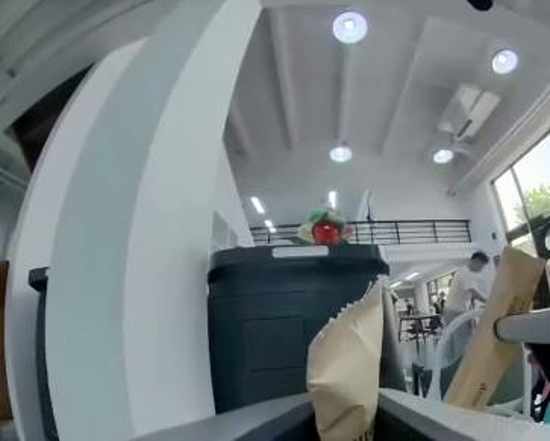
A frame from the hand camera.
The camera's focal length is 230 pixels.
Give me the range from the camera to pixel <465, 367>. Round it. 0.14 m.
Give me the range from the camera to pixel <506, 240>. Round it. 4.19 m.
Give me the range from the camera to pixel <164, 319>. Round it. 0.36 m.
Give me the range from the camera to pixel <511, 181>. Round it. 4.13 m.
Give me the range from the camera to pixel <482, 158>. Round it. 4.54 m.
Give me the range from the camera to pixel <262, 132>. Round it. 6.70 m.
